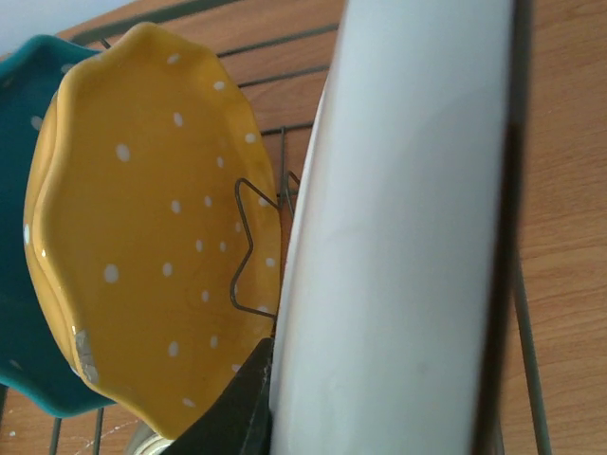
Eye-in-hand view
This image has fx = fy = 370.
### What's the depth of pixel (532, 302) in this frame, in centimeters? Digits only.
22.6

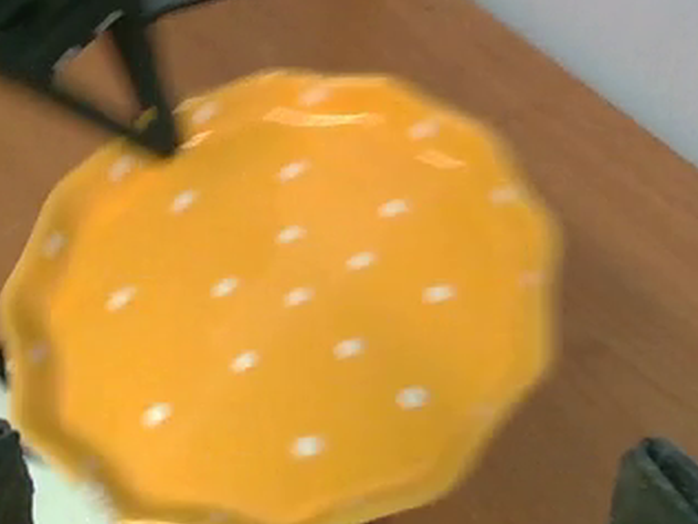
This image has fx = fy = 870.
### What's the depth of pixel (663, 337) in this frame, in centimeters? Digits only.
54.0

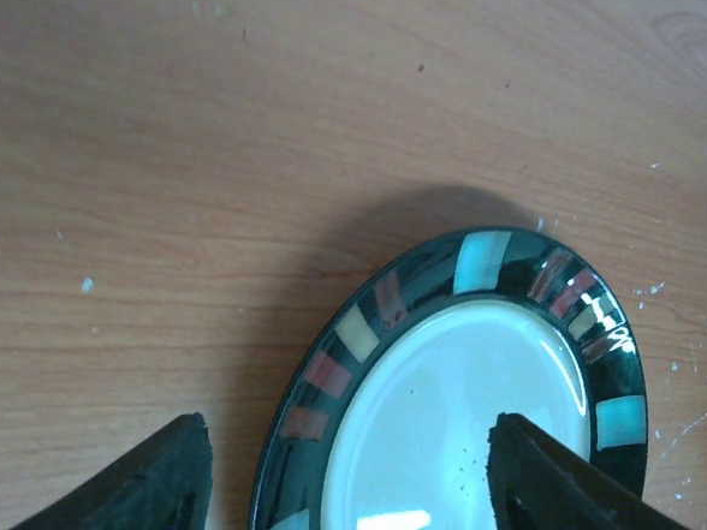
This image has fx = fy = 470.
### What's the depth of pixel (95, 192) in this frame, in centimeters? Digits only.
14.8

